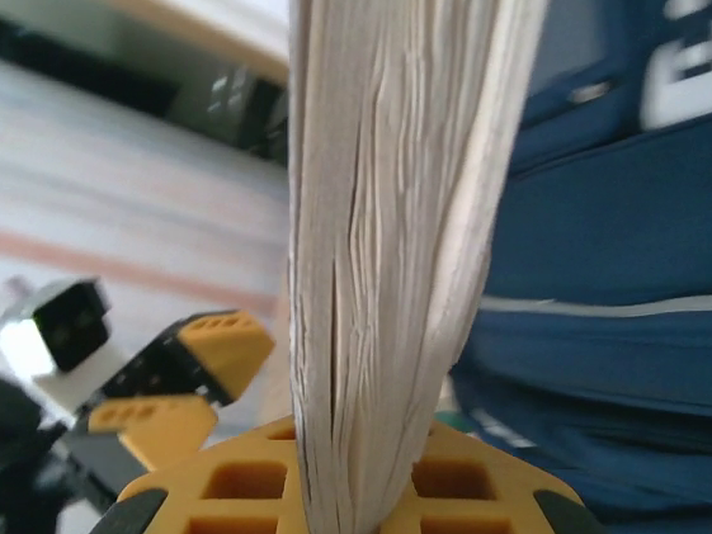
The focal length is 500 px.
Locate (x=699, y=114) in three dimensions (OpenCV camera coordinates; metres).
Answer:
(0.194, -0.086, 0.281)

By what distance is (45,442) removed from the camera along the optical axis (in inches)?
12.16

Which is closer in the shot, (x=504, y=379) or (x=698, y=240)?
(x=698, y=240)

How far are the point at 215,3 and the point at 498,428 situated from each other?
24.19 inches

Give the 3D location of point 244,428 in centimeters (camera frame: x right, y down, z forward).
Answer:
(-19.2, 27.7, 86.3)

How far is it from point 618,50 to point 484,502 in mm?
362

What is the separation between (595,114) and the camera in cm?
34.2

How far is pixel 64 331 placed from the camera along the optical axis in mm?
268

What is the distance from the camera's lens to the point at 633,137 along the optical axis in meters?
0.298

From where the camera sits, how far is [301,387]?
0.057 metres

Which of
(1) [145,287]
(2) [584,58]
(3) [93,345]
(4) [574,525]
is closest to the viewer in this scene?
(4) [574,525]

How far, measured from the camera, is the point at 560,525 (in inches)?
2.28

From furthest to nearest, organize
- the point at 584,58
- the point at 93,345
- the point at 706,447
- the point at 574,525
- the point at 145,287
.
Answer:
1. the point at 145,287
2. the point at 584,58
3. the point at 93,345
4. the point at 706,447
5. the point at 574,525

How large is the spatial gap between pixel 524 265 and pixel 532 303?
0.029 meters

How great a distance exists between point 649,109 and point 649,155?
0.040 meters

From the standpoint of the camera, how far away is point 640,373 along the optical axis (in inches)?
10.27

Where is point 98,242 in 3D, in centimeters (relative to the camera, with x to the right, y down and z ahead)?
(-41.1, -3.8, 78.5)

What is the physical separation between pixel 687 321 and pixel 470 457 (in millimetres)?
229

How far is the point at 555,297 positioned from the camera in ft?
1.064

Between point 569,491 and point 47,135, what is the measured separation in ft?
2.942

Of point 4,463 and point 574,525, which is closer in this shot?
point 574,525

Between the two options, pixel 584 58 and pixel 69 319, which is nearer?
pixel 69 319

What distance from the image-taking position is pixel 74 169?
0.778 m
